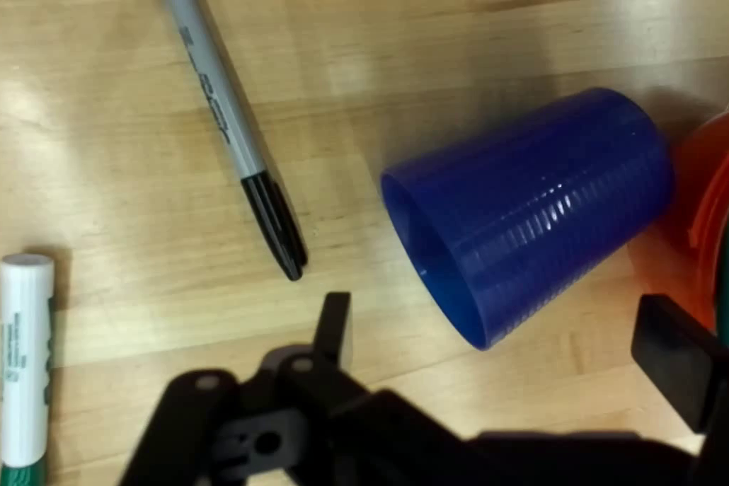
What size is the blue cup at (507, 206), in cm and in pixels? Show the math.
Physical size ~ 11.2 cm
Endpoints: (418, 273), (639, 108)
Size in the image = sqrt((639 - 418)**2 + (273 - 108)**2) = 276 px
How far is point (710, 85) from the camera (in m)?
0.26
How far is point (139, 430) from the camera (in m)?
0.25
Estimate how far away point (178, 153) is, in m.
0.22
